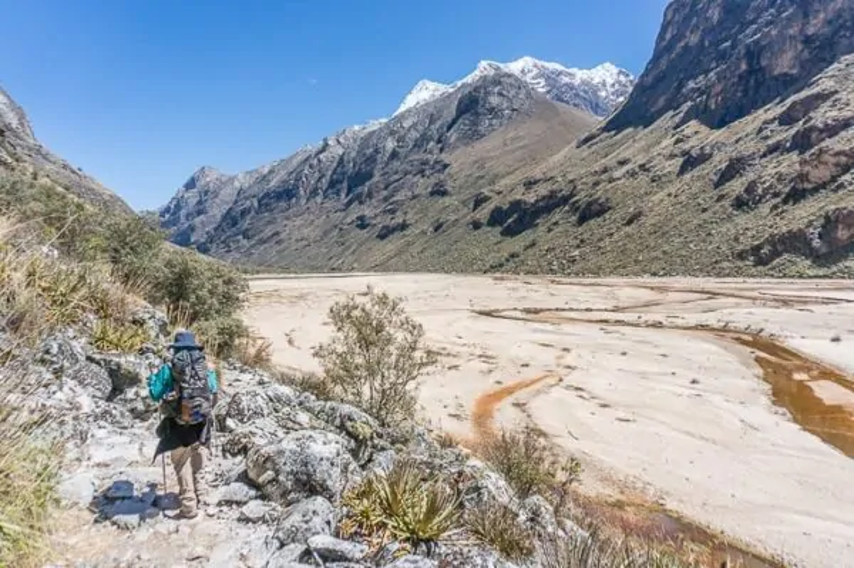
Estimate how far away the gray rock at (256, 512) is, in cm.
521.1
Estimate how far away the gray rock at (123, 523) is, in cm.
475.6
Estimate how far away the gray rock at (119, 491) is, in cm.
521.1
